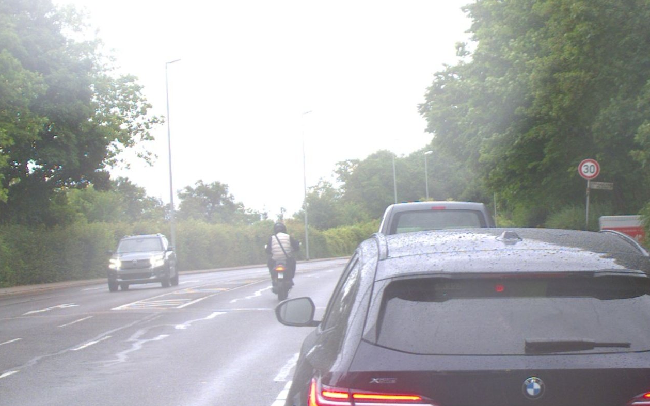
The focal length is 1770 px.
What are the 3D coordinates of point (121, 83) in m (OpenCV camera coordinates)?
(-8.11, -4.73, 70.45)

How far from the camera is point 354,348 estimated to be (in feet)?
20.4

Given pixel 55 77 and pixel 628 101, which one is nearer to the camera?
pixel 628 101

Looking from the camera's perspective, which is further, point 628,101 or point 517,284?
point 628,101

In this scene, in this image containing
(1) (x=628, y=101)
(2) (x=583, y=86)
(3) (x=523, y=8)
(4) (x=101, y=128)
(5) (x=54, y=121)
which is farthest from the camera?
(4) (x=101, y=128)

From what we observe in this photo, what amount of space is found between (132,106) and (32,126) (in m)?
12.0

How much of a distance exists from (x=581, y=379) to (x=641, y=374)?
0.22 metres

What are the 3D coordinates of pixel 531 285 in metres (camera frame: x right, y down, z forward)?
(0.72, 0.29, 6.18)

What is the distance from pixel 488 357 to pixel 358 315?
482 mm

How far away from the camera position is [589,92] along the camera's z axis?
3319cm

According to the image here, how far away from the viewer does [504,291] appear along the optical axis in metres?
6.18

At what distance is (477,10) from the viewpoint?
61.6 meters

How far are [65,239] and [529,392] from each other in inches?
2451

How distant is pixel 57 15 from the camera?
66.9 meters

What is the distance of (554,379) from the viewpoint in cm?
611

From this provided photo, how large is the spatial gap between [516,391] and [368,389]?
0.51m

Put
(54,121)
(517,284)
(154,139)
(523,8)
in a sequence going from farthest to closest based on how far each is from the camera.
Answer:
(154,139)
(54,121)
(523,8)
(517,284)

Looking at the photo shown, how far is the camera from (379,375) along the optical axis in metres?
6.16

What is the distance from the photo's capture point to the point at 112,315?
31726 millimetres

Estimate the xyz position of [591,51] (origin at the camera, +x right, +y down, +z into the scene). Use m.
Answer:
(4.63, -2.61, 30.71)

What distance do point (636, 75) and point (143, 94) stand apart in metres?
42.0

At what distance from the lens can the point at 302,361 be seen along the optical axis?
6.17 m

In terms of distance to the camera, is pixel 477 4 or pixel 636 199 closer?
pixel 636 199
